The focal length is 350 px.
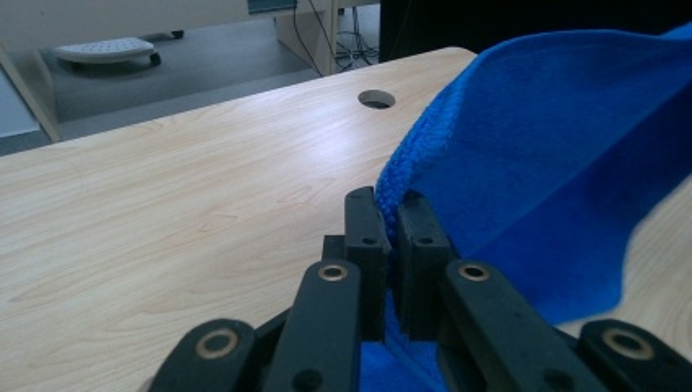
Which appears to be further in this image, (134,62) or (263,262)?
(134,62)

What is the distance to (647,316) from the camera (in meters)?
0.261

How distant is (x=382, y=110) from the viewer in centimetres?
44.6

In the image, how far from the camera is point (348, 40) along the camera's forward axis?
77.39 inches

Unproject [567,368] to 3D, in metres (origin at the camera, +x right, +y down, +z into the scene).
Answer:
(0.029, 0.023, 0.046)

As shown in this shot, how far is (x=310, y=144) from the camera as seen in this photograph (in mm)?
384

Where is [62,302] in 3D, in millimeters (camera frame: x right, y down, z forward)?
(-192, 73, 238)

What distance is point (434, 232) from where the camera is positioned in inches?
3.25

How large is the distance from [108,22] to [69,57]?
576 millimetres

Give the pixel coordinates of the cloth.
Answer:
(539, 164)

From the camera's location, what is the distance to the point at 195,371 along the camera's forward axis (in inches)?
2.05

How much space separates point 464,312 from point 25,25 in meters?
1.499

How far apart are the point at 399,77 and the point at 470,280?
48.8 cm

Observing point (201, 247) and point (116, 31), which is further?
point (116, 31)

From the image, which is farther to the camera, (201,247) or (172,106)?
(172,106)

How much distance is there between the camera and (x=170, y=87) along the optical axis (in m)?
1.561

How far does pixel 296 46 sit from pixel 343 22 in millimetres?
447

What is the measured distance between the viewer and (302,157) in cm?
36.8
